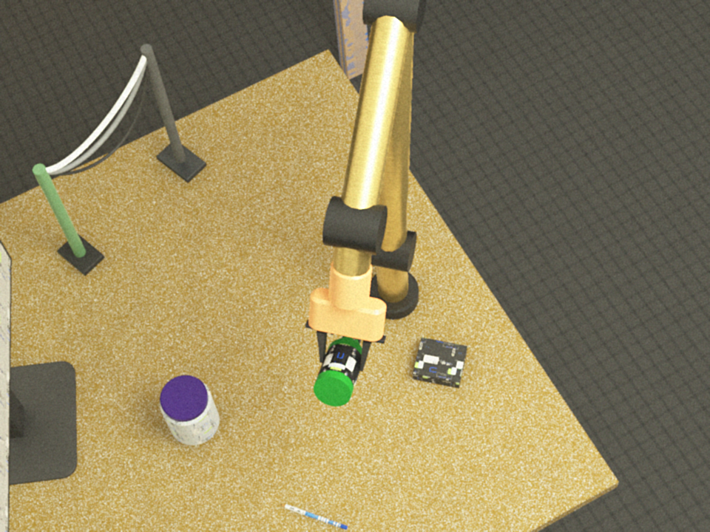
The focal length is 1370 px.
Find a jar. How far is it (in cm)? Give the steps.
Position in the image: (188, 410)
Opposite edges: (165, 421), (212, 399)
Apparent size = sqrt((212 - 165)^2 + (421 - 399)^2) = 52 px
Real size: about 8.6 cm
Distance from the camera = focal length * real size / apparent size = 1370 * 8.6 / 52 = 226.6 cm
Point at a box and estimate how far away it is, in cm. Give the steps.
Position in the image: (439, 362)
Opposite edges: (416, 357), (463, 367)
Apparent size = sqrt((463 - 416)^2 + (367 - 357)^2) = 48 px
Real size: about 8.2 cm
Distance from the camera = focal length * real size / apparent size = 1370 * 8.2 / 48 = 234.0 cm
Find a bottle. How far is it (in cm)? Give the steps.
Position in the image: (339, 372)
Opposite edges: (327, 404), (352, 337)
Apparent size = sqrt((352 - 327)^2 + (404 - 337)^2) = 72 px
Real size: about 10.9 cm
Distance from the camera = focal length * real size / apparent size = 1370 * 10.9 / 72 = 207.4 cm
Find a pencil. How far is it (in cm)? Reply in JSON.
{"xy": [315, 516], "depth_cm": 228.8}
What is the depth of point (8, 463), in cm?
222.3
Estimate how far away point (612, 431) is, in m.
3.258
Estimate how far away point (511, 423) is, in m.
2.354
